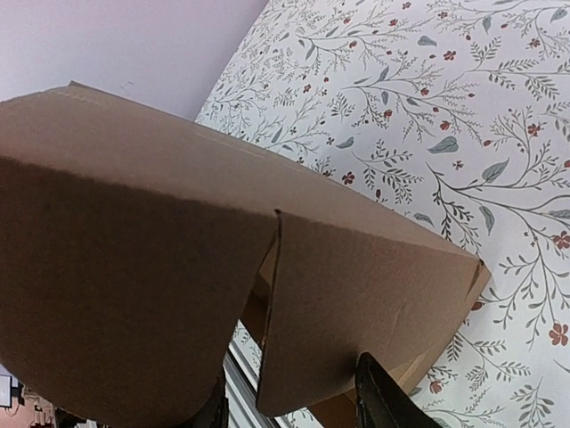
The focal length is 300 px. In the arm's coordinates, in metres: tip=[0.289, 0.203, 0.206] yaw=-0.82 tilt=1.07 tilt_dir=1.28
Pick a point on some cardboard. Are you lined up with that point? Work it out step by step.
Cardboard: pixel (143, 218)
Where the gripper would land if lowered vertically: (438, 340)
Offset right in the image ≈ 0.029 m, after correcting for the viewing angle (in raw pixels, the point is left of the landing spot)
Offset up in the image ≈ 0.027 m
Image right, in the arm's axes = (cos(yaw), sin(yaw)) = (cos(-0.82), sin(-0.82)) = (0.682, -0.731)
Image up, in the arm's axes = (-sin(yaw), cos(yaw)) = (0.731, 0.682)
Move = offset right × image right + offset up × image up = 0.029 × (0.682, -0.731) + 0.027 × (0.731, 0.682) = (0.040, -0.003) m
Target = tip + move = (0.289, 0.203) + (0.040, -0.003) = (0.329, 0.200) m
Length of the move = √(0.040² + (-0.003)²) = 0.040 m
Lined up (within 0.02 m)? 0.040 ≥ 0.02, so no
